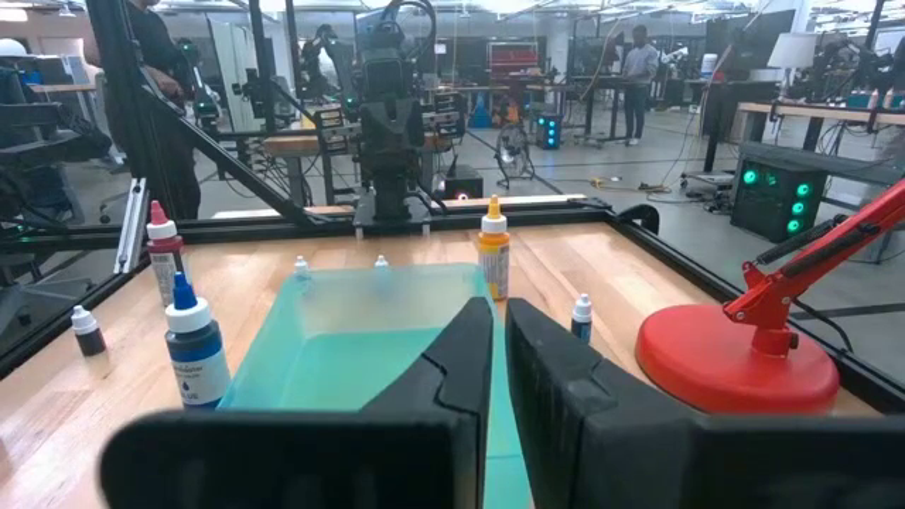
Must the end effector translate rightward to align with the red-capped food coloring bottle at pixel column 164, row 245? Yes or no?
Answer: No.
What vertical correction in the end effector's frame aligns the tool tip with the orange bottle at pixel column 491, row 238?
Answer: 10.3cm down.
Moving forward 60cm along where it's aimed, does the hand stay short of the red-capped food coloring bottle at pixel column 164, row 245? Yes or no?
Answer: No.
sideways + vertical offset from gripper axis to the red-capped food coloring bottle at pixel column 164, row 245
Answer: 24.6cm left; 6.7cm down.
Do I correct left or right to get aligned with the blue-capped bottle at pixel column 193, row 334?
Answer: Left.
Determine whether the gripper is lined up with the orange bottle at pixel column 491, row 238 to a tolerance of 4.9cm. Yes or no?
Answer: No.
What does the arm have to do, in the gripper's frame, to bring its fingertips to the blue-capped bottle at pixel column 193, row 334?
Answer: 16.9cm left; 8.7cm down; 14.7cm forward.
